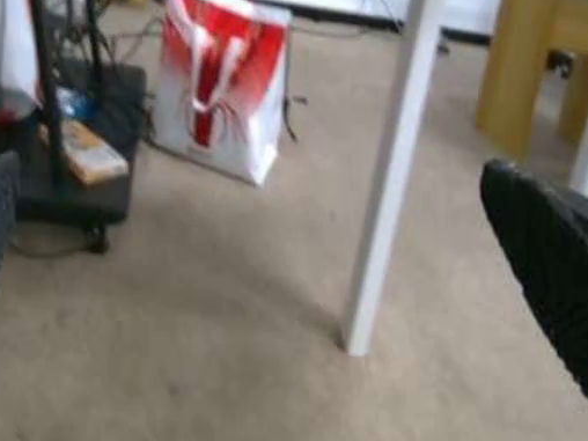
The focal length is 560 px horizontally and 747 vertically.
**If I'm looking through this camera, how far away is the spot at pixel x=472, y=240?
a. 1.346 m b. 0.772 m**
a

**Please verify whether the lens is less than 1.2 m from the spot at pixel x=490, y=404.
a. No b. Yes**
b

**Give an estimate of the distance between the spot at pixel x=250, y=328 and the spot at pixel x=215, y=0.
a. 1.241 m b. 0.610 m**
b

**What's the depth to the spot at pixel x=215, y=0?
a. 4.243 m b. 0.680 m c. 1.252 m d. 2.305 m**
c

